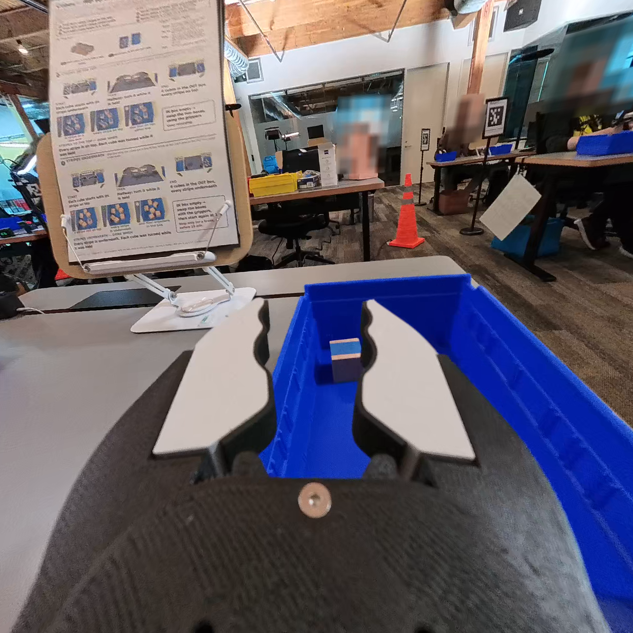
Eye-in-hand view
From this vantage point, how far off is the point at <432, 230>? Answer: About 129.5 in from the camera.
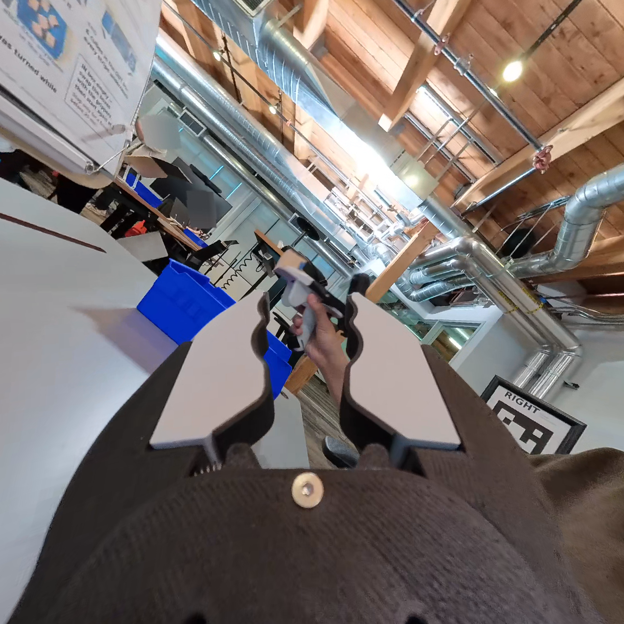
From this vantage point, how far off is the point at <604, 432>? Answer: About 82.2 in from the camera.
